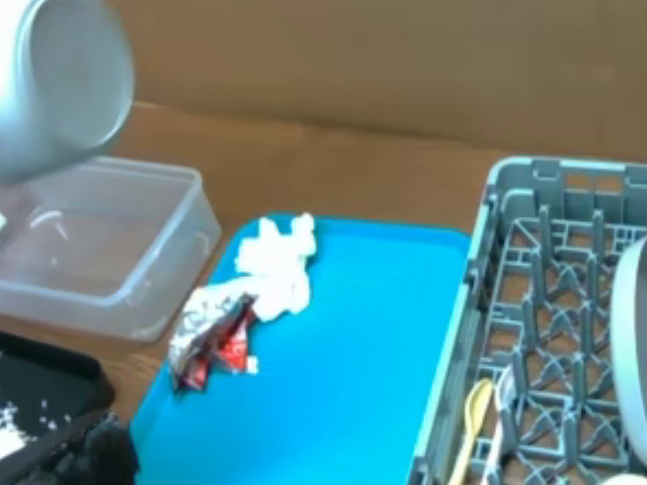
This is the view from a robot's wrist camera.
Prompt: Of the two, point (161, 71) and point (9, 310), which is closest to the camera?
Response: Point (9, 310).

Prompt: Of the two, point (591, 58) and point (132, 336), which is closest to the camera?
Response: Point (591, 58).

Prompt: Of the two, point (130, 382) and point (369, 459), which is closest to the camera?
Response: Point (369, 459).

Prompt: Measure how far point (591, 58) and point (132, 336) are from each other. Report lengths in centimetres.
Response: Looks like 58.2cm.

